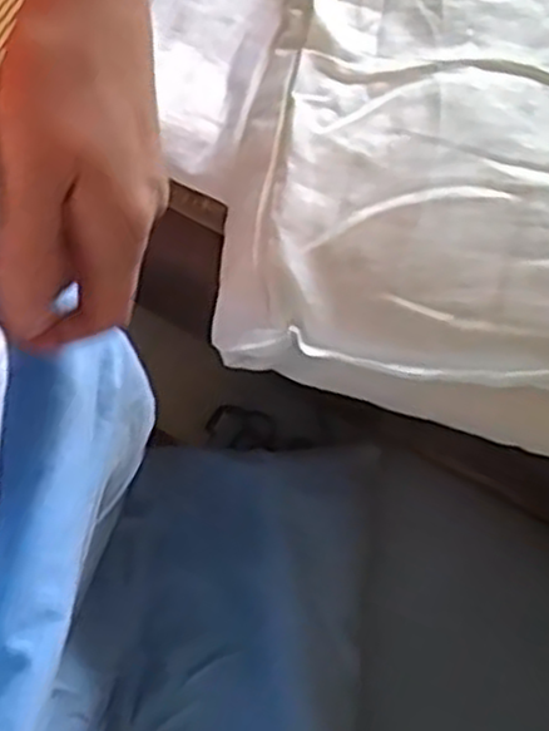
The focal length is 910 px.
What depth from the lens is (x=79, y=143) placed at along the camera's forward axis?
268 mm

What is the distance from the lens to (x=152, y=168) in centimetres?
29.6

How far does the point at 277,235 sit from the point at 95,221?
39.2 centimetres

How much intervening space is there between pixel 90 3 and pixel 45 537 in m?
0.18

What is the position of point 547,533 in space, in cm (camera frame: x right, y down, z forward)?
(29.7, 18.1, 102.5)

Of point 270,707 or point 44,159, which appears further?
point 270,707

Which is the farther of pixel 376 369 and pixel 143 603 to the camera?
pixel 143 603

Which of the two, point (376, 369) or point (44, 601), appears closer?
point (44, 601)

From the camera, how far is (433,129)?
674 mm

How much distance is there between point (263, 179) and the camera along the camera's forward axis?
692 millimetres

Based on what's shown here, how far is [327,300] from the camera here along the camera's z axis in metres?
0.68

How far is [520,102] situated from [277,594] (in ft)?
1.70

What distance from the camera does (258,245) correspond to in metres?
0.68

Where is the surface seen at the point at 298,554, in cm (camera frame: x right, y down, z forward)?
(2.4, 18.7, 93.3)

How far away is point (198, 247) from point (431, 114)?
21.4 cm

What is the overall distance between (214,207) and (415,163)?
0.539 ft

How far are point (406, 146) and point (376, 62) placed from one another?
2.94 inches

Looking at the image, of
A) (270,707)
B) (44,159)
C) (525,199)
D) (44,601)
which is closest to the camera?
(44,159)

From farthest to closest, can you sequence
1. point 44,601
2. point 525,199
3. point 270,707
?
1. point 270,707
2. point 525,199
3. point 44,601

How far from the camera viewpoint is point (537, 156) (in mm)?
671

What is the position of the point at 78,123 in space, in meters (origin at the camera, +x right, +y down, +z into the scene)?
(-0.058, -0.072, 0.265)

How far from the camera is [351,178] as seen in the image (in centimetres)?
67.5

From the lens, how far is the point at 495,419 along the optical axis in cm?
68.3
